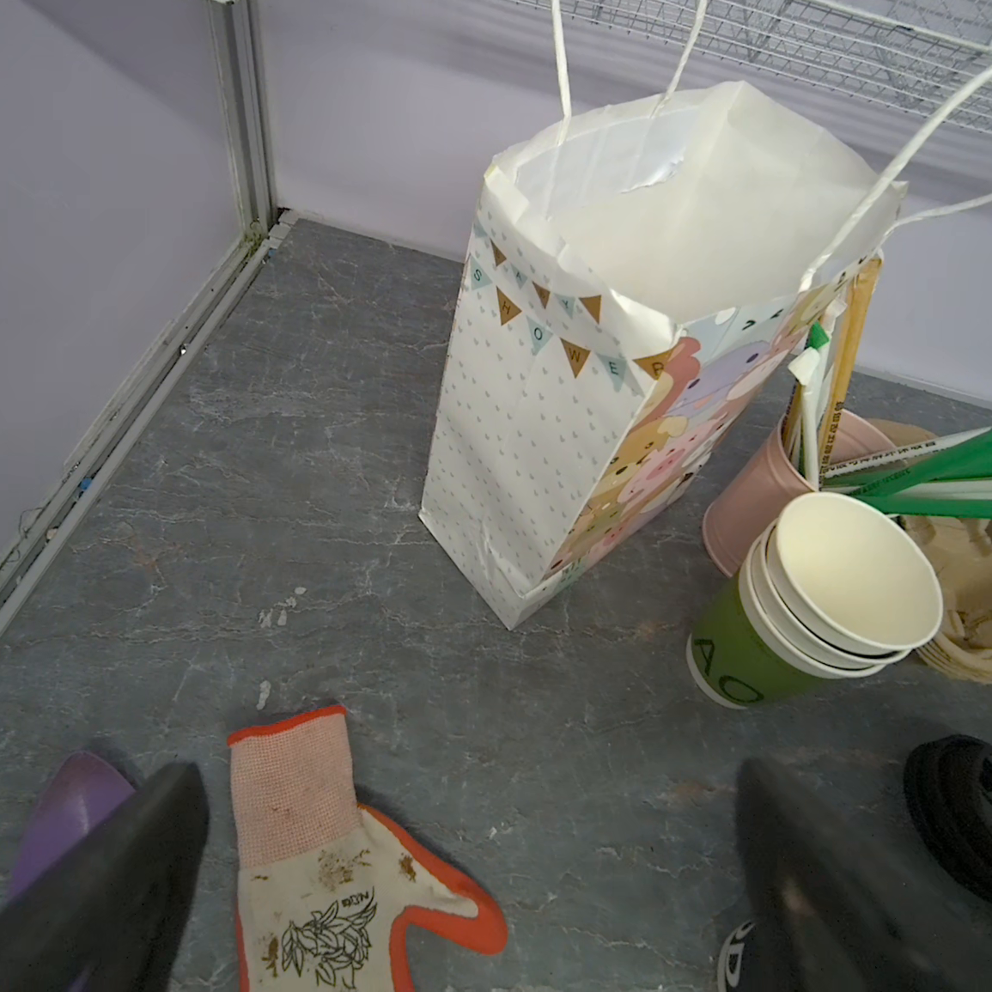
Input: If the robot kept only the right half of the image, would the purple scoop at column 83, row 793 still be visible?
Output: no
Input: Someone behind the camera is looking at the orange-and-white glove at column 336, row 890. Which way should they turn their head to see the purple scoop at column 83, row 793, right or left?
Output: left
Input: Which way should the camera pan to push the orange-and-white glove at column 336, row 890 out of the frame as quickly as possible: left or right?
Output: right
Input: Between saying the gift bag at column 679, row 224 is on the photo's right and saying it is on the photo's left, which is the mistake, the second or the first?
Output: the second
